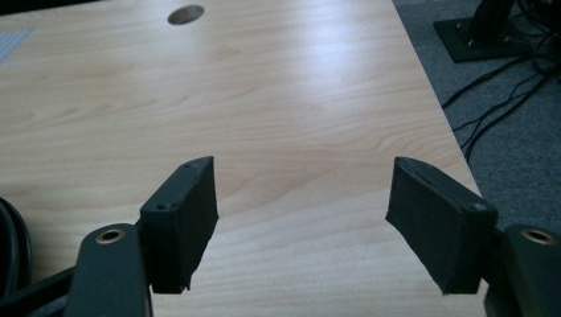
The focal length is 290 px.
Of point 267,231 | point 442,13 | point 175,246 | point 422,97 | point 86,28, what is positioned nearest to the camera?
point 175,246

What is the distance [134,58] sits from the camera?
0.328 metres

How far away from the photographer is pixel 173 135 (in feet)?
0.806

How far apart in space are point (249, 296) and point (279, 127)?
0.127 m

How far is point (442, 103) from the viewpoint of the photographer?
1.116 metres

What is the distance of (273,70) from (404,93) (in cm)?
12.1

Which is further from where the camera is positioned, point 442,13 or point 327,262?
point 442,13

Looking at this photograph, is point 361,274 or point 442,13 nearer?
point 361,274

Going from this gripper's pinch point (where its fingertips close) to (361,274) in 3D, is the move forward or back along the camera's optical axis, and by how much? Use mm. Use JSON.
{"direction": "forward", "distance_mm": 48}

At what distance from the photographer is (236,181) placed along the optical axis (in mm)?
209

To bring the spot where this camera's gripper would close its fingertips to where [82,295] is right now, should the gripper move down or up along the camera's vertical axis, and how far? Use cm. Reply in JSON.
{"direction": "down", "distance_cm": 1.8}

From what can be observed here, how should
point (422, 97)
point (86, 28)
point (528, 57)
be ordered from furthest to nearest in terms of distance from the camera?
point (528, 57) > point (86, 28) > point (422, 97)

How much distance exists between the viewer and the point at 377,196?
18.6 centimetres

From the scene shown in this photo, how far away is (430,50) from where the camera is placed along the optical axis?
1306mm

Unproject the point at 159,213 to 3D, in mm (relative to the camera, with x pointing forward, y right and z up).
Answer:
(69, -29, -13)

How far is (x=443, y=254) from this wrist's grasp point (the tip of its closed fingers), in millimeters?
54

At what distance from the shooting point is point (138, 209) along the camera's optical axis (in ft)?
0.678

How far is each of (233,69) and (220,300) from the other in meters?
0.212

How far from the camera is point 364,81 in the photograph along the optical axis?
250 millimetres

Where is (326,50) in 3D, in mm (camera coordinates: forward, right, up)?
(285, 46, 107)

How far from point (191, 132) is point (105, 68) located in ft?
0.554

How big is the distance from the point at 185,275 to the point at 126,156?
19.7cm

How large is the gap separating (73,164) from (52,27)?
298 mm

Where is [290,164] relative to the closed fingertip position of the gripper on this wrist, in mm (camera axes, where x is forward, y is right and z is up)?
(98, -1, 2)

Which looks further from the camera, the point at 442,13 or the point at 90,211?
the point at 442,13

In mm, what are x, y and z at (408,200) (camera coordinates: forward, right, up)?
(91, 40, -13)

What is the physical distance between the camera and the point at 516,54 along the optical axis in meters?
1.205
